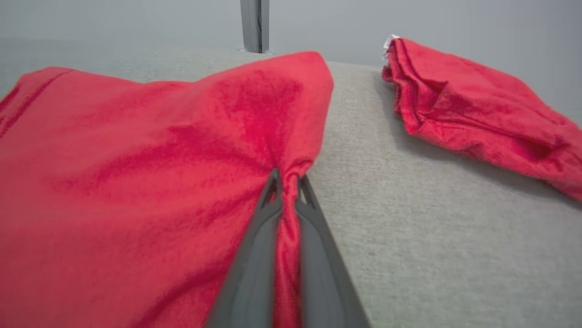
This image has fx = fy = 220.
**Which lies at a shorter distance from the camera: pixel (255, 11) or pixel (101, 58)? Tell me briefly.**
The closer one is pixel (101, 58).

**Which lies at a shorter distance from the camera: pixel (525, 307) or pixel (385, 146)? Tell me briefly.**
The closer one is pixel (525, 307).

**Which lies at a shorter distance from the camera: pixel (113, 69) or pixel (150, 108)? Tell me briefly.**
The closer one is pixel (150, 108).

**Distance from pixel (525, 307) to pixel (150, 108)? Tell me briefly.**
Roughly 24.9 centimeters.

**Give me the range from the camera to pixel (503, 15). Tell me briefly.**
It's 44.1 centimeters away.

